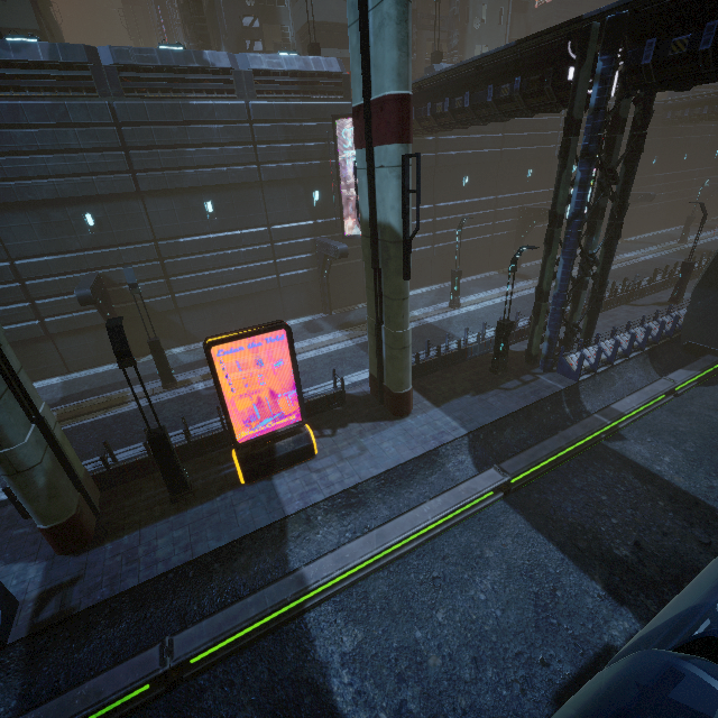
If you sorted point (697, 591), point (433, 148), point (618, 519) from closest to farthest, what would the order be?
1. point (697, 591)
2. point (618, 519)
3. point (433, 148)

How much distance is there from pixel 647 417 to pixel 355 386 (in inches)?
474

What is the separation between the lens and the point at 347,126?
2069 cm

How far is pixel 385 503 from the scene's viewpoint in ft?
37.2

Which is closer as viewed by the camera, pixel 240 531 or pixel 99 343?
pixel 240 531

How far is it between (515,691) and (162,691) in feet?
24.4

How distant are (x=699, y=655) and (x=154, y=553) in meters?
10.9

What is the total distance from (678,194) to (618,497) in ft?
147

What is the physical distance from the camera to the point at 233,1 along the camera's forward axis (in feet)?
80.8

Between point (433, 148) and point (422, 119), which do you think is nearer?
point (422, 119)

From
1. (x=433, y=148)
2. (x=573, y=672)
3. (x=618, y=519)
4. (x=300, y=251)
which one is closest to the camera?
(x=573, y=672)

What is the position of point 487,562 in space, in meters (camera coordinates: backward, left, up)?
(-9.80, -3.51, -5.56)

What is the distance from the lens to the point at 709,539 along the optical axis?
996 centimetres

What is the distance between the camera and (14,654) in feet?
25.9

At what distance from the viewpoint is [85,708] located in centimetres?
707

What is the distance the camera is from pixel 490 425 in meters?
13.4

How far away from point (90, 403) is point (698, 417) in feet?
85.0

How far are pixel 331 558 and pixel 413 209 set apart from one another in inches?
879

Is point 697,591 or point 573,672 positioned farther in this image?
point 697,591

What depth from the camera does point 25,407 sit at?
873 cm

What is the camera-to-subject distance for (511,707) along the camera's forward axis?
7.20 metres

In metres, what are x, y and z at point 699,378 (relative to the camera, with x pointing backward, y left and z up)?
(-16.34, -15.50, -0.89)

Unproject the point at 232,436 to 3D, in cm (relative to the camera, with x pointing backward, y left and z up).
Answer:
(-1079, 379, -234)
